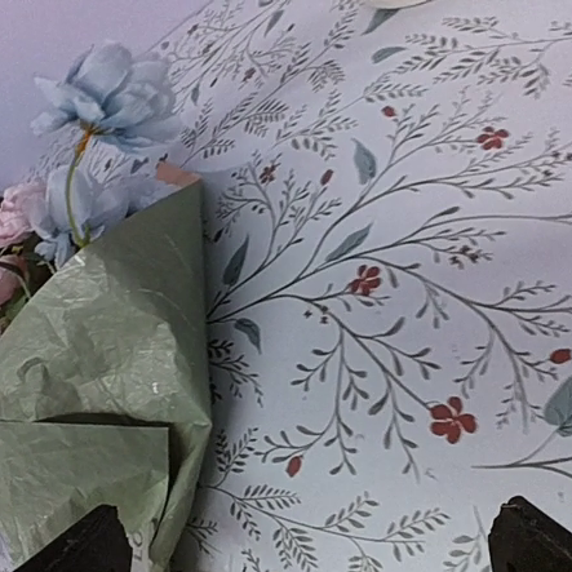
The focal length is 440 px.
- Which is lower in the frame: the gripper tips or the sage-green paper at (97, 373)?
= the gripper tips
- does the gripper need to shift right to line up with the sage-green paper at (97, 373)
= no
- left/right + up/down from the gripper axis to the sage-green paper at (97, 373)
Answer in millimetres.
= left: 108, down: 33
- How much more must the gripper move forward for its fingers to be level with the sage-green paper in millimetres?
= 113
